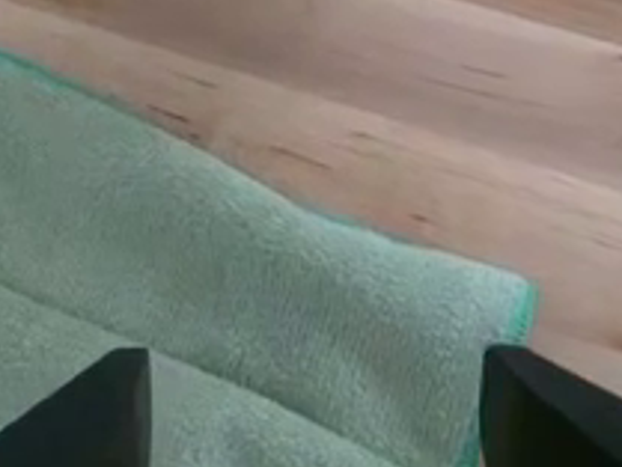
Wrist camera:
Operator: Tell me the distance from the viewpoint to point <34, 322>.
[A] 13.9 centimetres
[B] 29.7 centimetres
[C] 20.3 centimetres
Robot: B
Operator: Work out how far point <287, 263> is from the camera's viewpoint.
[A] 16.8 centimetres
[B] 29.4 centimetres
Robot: B
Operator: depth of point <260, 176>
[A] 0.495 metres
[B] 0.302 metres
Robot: B
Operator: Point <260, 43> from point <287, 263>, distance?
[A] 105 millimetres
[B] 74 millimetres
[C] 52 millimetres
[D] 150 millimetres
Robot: B
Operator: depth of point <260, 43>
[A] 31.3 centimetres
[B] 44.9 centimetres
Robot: A
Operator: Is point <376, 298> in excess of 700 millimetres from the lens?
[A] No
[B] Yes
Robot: A
